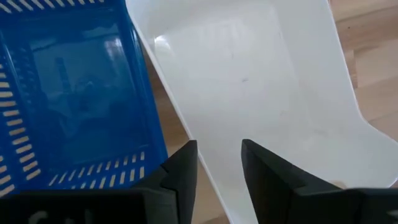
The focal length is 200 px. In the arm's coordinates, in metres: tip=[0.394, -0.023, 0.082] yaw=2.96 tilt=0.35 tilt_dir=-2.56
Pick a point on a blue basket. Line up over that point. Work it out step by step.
Blue basket: pixel (74, 93)
Going straight down, the gripper lands at: (188, 125)
Offset right in the image ~ -0.097 m
Offset up in the image ~ 0.030 m
Image right, in the arm's axes = (cos(yaw), sin(yaw)) = (cos(2.96), sin(2.96)) = (-0.984, 0.181)
Image up, in the arm's axes = (-sin(yaw), cos(yaw)) = (-0.181, -0.984)
Move = offset right * image right + offset up * image up = -0.097 * (-0.984, 0.181) + 0.030 * (-0.181, -0.984) = (0.090, -0.047) m
Goal = tip + move = (0.394, -0.023) + (0.090, -0.047) = (0.484, -0.070) m
Distance to move = sqrt(0.090**2 + (-0.047)**2) = 0.102 m
Already lined up (within 0.02 m)? 0.102 >= 0.02, so no
